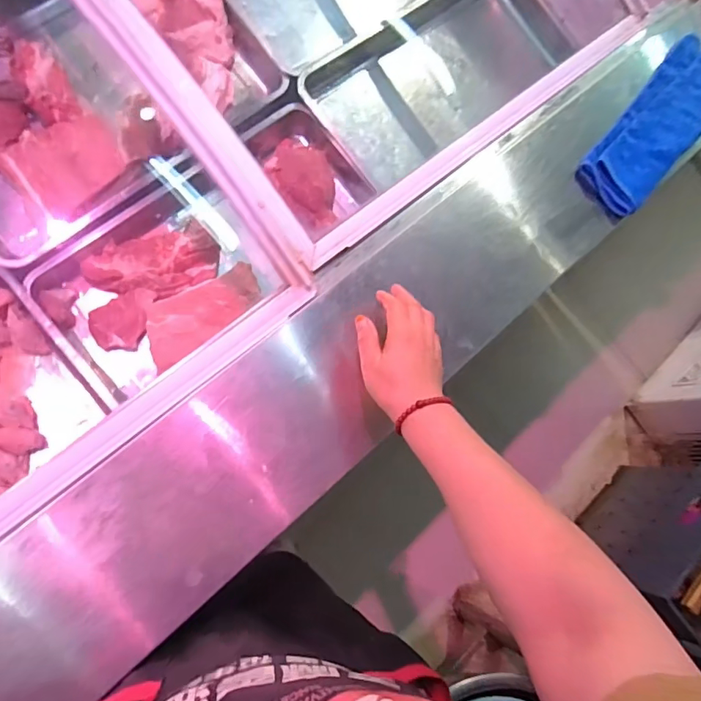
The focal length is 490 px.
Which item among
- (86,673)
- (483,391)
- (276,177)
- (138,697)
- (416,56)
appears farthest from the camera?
(483,391)

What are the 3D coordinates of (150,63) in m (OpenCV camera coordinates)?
(-0.235, -0.330, 0.572)

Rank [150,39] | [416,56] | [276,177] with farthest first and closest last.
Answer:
[416,56], [276,177], [150,39]

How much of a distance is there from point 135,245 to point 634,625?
2.561 ft

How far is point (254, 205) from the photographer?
1.887ft

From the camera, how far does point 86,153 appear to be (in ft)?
2.425

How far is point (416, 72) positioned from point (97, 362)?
82.2cm

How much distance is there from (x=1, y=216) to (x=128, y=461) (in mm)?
548

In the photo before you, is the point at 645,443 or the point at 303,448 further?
the point at 645,443

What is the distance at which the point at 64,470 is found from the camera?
1.548 feet

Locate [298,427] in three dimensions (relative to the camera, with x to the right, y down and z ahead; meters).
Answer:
(-0.062, 0.090, 0.557)

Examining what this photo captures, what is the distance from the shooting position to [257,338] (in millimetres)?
569

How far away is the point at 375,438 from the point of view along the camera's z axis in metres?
0.594

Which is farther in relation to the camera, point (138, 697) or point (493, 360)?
point (493, 360)

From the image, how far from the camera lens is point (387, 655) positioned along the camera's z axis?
46.2cm

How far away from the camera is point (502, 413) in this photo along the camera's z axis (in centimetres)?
145.8

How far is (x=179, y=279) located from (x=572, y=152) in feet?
2.022

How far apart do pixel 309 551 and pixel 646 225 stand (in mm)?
1663

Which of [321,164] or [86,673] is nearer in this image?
[86,673]

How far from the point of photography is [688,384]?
1.579 m

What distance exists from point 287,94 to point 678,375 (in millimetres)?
1428

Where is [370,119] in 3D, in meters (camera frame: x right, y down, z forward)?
(0.029, -0.426, 0.970)

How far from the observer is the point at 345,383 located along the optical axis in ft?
1.926
